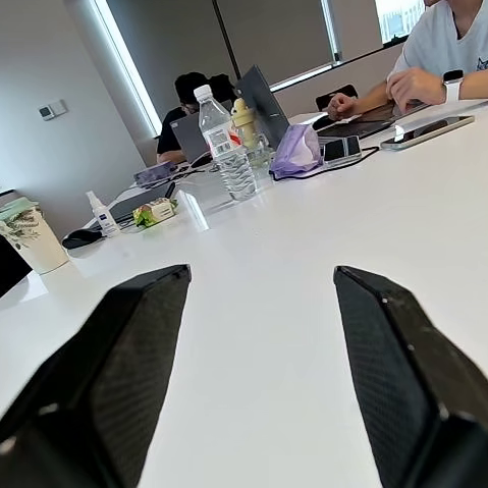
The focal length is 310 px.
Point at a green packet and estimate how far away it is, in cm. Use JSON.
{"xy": [155, 211], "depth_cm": 72.1}
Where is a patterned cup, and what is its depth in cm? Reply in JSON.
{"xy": [34, 234], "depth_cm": 62.9}
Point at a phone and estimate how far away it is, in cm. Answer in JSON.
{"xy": [431, 132], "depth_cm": 58.5}
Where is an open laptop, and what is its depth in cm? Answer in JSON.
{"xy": [260, 96], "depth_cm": 81.6}
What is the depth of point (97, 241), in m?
0.772
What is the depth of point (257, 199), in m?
0.634
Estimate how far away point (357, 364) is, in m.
0.083
